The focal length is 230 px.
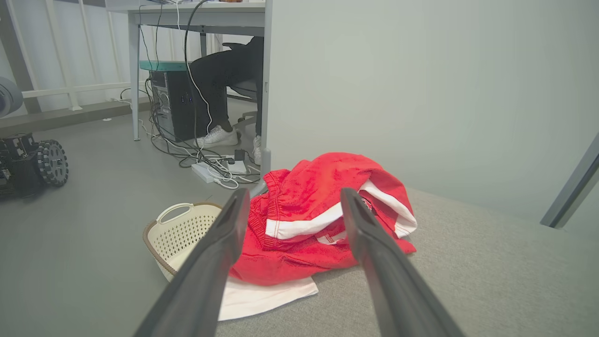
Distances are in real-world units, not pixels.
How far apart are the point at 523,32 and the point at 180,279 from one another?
0.84 m

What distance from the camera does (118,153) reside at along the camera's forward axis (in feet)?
4.53

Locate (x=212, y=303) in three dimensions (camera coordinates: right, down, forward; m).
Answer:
(-0.024, 0.035, 0.062)

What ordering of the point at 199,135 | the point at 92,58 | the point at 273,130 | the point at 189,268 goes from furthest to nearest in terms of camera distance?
the point at 92,58
the point at 199,135
the point at 273,130
the point at 189,268

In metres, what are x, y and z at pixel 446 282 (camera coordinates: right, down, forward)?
(0.179, 0.128, 0.273)

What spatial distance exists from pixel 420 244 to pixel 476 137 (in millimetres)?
515

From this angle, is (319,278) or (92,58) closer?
(319,278)

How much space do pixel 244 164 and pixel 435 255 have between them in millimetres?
1214

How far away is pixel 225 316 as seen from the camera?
8.98 inches

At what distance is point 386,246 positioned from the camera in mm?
72

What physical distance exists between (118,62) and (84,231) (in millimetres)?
1937

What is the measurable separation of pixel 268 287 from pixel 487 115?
0.73 m

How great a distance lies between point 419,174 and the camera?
762 mm

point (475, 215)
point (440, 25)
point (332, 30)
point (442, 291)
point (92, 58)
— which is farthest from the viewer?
point (92, 58)

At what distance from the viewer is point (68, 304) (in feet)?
1.87

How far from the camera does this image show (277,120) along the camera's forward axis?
3.011 feet

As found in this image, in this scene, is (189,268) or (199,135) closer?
(189,268)

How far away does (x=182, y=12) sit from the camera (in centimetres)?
96.2

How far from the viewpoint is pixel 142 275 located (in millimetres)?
679

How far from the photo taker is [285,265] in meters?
0.26

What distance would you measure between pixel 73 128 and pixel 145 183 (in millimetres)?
1173

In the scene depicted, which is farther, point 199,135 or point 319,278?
point 199,135

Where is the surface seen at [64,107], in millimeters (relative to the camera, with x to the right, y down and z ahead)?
(-1917, -574, 1787)
